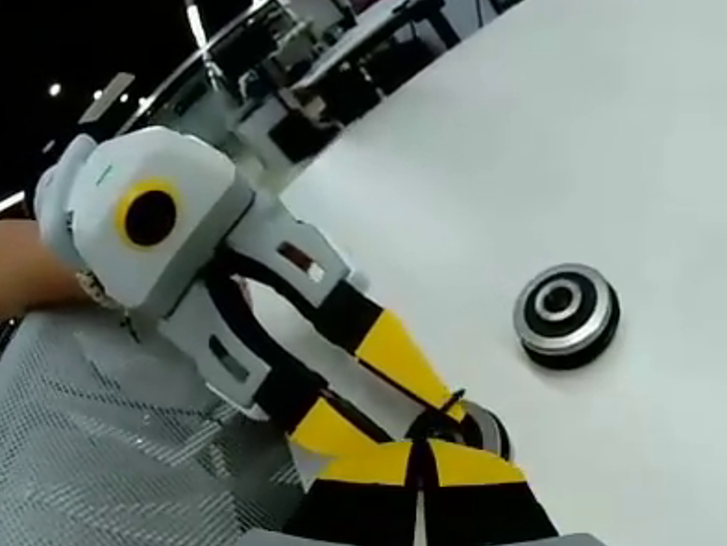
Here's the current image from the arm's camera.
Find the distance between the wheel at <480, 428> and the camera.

13.3 centimetres.

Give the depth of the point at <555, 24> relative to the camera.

38.8 centimetres.

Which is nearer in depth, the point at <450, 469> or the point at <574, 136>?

The point at <450, 469>.

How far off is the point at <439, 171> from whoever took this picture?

31.1 centimetres.

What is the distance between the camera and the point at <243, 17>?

355.6 centimetres.

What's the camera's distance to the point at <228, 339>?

15.7 centimetres.

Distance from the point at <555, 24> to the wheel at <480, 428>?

50.0 centimetres.

